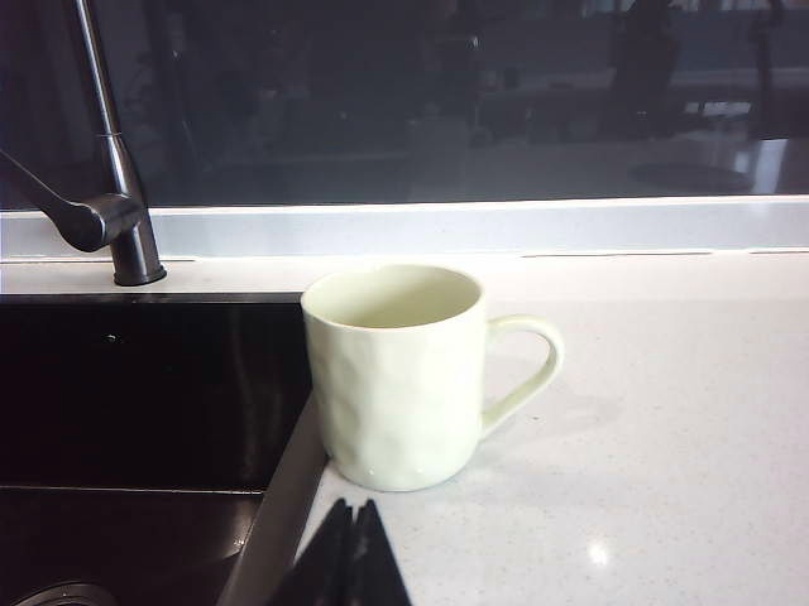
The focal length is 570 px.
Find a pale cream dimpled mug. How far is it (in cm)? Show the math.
Location: (402, 374)
Edges: (314, 389), (564, 355)
Span in the image = sqrt((564 - 314)**2 + (389 - 355)**2) = 252 px
Physical span ~ 12.4 cm
Depth = focal length * physical span / span in the image = 570 * 12.4 / 252 = 28.0 cm
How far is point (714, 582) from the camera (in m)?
0.227
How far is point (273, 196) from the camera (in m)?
0.621
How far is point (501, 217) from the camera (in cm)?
58.8
